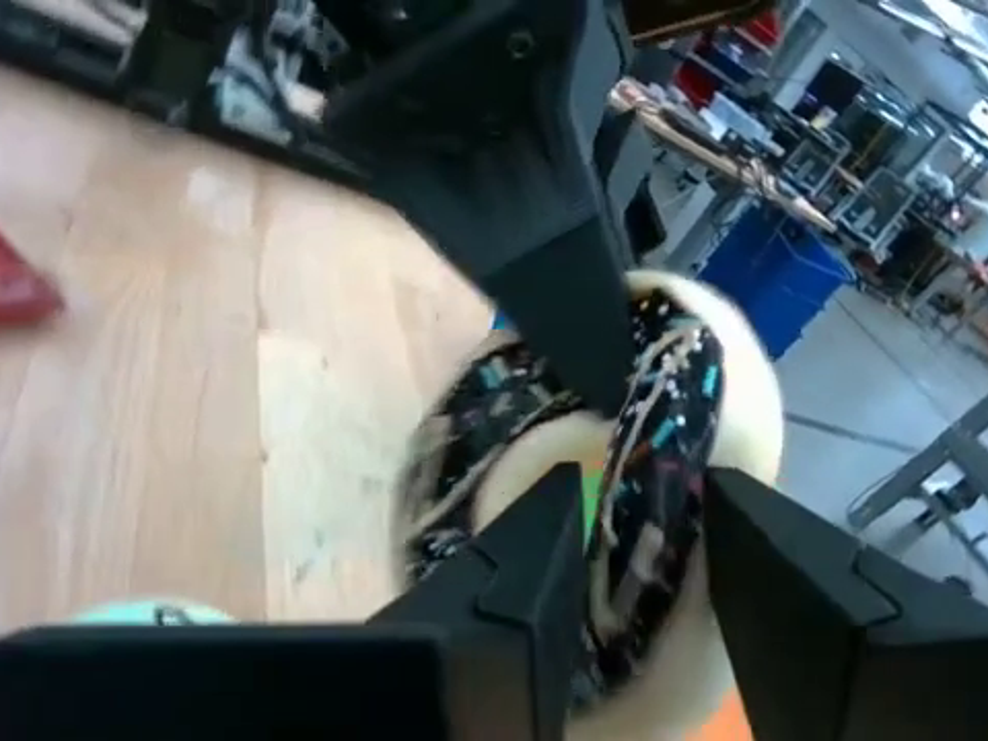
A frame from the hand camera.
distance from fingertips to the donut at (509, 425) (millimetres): 36
